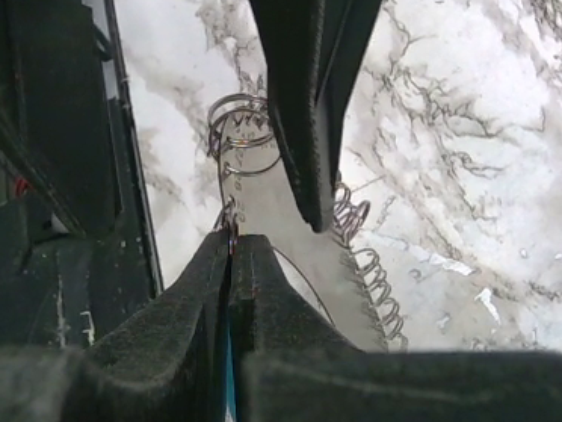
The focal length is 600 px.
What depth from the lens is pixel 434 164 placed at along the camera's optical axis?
1.193ft

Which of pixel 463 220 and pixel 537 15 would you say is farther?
pixel 537 15

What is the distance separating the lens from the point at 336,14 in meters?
0.13

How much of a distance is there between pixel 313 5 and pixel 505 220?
0.26 metres

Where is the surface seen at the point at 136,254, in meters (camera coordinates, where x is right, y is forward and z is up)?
(-0.096, 0.395, -0.029)

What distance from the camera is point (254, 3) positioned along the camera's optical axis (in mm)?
106

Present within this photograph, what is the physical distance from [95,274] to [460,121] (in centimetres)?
25.6

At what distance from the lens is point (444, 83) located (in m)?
0.39

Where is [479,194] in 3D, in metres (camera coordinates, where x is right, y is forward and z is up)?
(0.115, 0.347, 0.010)

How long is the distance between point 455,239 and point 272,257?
0.24 meters

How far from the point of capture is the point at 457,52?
0.40m

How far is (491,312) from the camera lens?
0.32 m

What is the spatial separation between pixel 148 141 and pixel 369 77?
0.17m

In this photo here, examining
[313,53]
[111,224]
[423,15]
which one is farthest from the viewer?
[423,15]

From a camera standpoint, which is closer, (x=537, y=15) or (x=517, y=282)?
(x=517, y=282)

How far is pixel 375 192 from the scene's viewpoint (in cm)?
36.6

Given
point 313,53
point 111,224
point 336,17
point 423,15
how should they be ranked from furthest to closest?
point 423,15
point 111,224
point 336,17
point 313,53

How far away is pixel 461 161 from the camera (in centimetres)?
35.9

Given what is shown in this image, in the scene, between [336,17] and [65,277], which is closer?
[336,17]

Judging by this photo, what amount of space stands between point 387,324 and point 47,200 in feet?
0.71

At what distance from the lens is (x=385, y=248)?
0.35 meters

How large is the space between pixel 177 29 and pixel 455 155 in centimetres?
25.6

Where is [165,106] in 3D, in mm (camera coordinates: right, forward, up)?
(-88, 448, 80)
